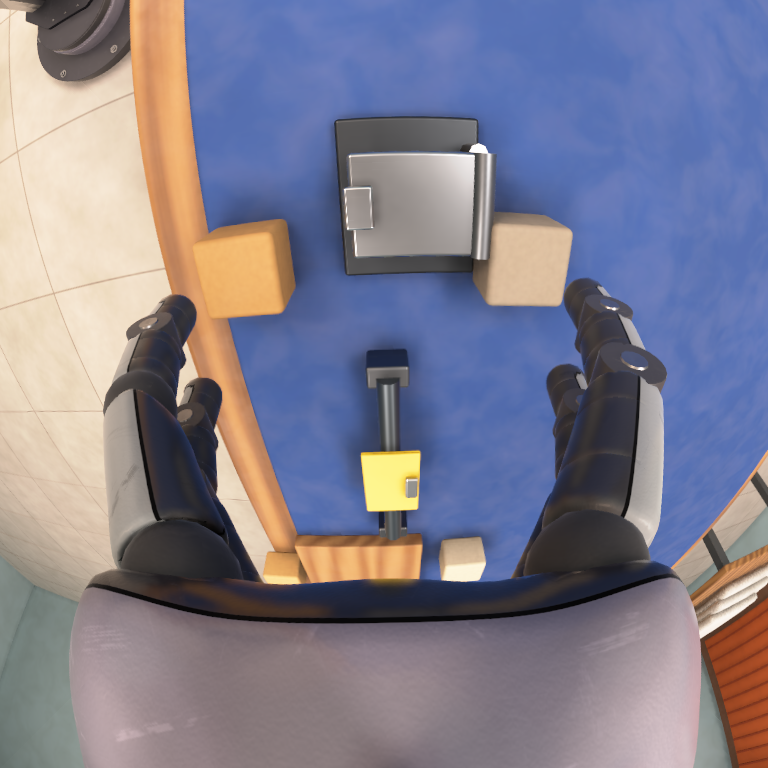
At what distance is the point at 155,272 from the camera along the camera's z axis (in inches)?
42.36

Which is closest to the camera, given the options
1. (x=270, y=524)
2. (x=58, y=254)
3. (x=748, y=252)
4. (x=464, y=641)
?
(x=464, y=641)

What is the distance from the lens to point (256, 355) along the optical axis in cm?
33.3

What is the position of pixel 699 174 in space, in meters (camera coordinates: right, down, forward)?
(0.284, -0.188, 0.221)

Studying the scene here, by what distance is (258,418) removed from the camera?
37.8 centimetres

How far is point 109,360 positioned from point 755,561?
3.297 meters

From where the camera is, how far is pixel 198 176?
24.7 centimetres

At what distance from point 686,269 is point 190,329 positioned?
0.406 meters

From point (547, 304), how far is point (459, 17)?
221mm

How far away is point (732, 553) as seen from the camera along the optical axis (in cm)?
274.4

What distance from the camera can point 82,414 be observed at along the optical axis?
144.4cm

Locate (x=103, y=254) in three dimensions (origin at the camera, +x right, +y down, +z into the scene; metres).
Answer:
(-0.972, -0.449, 1.016)

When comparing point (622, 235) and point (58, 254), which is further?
point (58, 254)

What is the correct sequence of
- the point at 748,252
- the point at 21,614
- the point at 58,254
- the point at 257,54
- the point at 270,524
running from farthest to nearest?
1. the point at 21,614
2. the point at 58,254
3. the point at 270,524
4. the point at 748,252
5. the point at 257,54

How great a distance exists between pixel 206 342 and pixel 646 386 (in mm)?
356

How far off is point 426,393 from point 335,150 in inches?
9.01

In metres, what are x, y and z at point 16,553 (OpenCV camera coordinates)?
(-4.638, 2.139, 2.841)

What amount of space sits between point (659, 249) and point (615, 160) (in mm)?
96

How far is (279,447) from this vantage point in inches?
15.85

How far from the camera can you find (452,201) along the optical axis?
0.711ft

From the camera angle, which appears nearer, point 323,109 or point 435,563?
point 323,109

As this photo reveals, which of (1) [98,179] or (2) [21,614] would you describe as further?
(2) [21,614]

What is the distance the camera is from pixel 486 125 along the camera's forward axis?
0.724 feet
